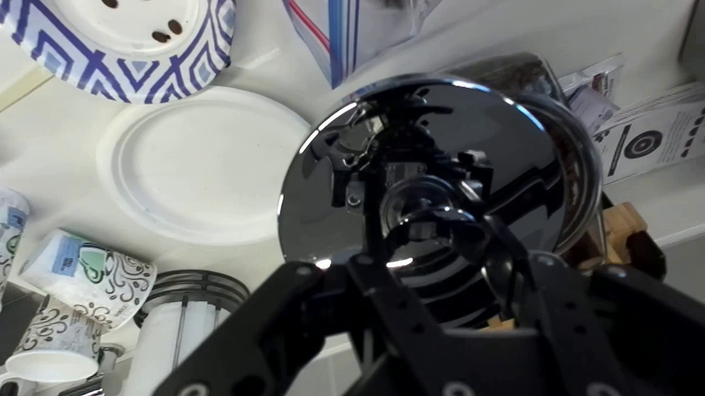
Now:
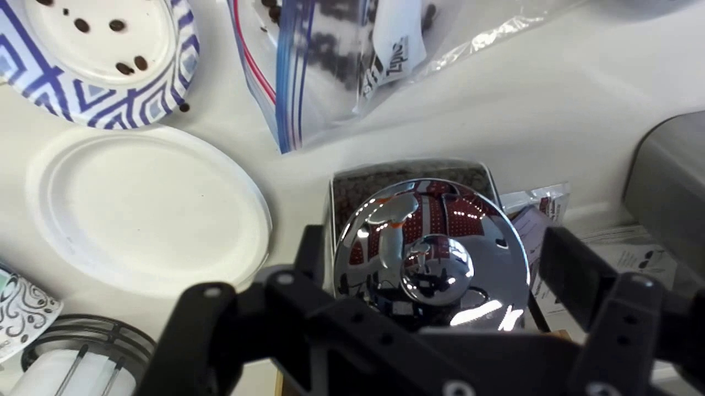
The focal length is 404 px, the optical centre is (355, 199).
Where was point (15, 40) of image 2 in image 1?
[54, 34]
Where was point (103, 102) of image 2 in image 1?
[152, 76]
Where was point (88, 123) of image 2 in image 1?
[145, 101]
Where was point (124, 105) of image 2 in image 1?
[173, 75]
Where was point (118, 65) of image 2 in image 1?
[154, 34]
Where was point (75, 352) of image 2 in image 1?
[178, 303]
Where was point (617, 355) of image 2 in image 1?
on the gripper
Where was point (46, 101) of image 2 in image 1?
[101, 88]
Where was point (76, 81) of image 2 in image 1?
[119, 61]
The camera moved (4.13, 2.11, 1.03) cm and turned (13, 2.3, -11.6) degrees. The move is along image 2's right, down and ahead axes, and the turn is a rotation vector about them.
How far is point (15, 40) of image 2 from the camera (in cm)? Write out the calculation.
Match in image 1: (54, 34)
Lens distortion: small
Corrected for the turn = (54, 34) rotated by (-13, -2.3, 11.6) degrees = (82, 76)
Shift in x = 82 - 15 = 67 px
Pixels from centre = 82 - 355 = -273 px
Depth = (focal length * move right - pixels from centre * move ahead) / shift = (404 * 4.13 - (-273) * 1.03) / 67 = (1668.52 - (-281.19)) / 67 = 1949.71 / 67 = 29.1 cm
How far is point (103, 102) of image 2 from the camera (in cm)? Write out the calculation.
Match in image 1: (152, 76)
Lens distortion: small
Corrected for the turn = (152, 76) rotated by (-13, -2.3, 11.6) degrees = (162, 131)
Shift in x = 162 - 103 = 59 px
Pixels from centre = 162 - 355 = -193 px
Depth = (focal length * move right - pixels from centre * move ahead) / shift = (404 * 4.13 - (-193) * 1.03) / 59 = (1668.52 - (-198.79)) / 59 = 1867.31 / 59 = 31.6 cm
